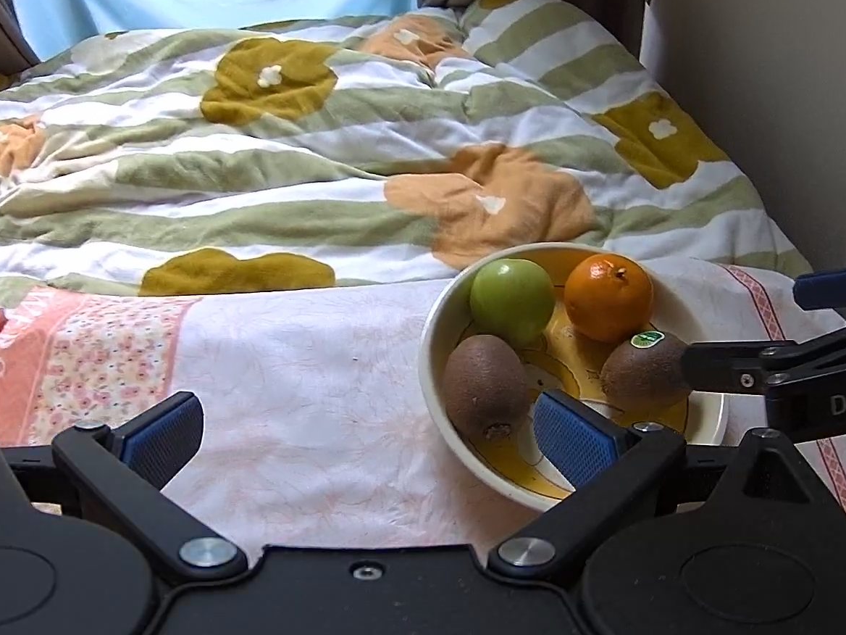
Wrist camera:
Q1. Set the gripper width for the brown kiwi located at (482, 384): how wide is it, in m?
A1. About 0.048 m.

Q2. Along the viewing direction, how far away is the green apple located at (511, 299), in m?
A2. About 0.322 m.

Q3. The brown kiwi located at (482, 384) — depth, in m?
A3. About 0.288 m.

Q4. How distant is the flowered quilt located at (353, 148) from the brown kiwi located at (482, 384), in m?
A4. About 0.575 m.

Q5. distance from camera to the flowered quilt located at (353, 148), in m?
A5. About 0.799 m.

